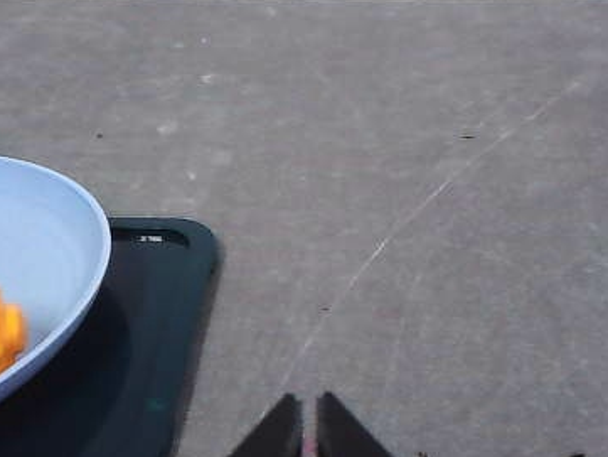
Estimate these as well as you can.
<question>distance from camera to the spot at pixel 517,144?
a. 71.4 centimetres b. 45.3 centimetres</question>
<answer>b.</answer>
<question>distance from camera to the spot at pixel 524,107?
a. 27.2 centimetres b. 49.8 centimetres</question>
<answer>b.</answer>
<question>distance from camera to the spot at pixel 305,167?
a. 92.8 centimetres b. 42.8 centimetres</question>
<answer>b.</answer>
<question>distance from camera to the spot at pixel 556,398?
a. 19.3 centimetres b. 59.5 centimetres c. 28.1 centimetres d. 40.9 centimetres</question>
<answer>c.</answer>
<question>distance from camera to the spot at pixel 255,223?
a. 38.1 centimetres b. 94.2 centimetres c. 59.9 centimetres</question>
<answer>a.</answer>
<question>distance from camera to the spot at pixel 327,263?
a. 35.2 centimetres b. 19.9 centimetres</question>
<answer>a.</answer>
